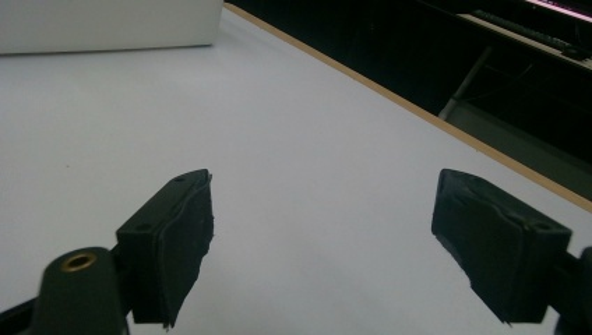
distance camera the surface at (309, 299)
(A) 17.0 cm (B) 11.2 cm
A
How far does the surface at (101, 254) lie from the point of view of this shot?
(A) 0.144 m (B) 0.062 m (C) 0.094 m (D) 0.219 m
B
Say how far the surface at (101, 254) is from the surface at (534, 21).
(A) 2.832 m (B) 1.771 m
B
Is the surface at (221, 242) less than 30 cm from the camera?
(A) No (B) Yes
B
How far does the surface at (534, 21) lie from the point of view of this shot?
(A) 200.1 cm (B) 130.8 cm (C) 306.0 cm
B
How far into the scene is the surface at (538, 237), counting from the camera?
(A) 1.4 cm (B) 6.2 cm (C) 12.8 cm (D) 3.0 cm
B
